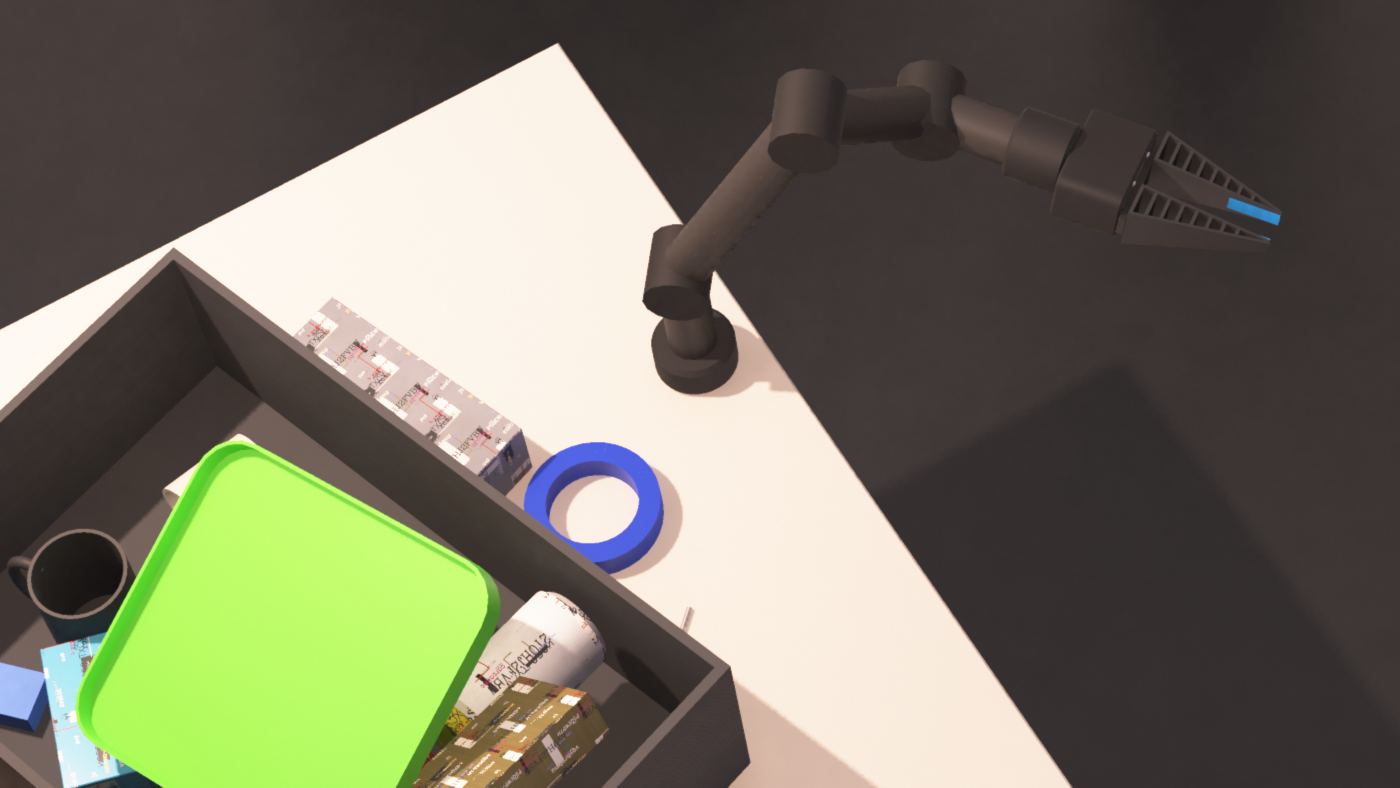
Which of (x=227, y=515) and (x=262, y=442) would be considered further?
(x=262, y=442)

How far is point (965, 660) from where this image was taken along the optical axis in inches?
116.40

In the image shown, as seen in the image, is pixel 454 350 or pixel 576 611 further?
pixel 454 350

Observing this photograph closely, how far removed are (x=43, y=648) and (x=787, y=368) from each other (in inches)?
50.60

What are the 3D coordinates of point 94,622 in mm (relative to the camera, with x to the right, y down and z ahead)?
(-473, 179, 2936)

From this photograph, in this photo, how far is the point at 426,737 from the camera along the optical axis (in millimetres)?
2731

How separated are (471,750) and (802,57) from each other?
5.698 feet

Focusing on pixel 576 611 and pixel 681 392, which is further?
pixel 681 392

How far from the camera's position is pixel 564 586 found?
290.8 centimetres

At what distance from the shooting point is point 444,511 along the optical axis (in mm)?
2994

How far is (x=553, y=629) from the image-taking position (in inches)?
112.04

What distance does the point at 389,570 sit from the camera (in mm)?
2795

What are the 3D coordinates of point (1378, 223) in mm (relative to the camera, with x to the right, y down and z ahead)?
(751, -189, 4157)

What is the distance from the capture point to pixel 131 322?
9.920 feet

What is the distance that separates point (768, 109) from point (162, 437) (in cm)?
134.7

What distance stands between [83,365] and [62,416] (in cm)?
4.9

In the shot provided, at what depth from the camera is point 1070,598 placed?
3960 millimetres
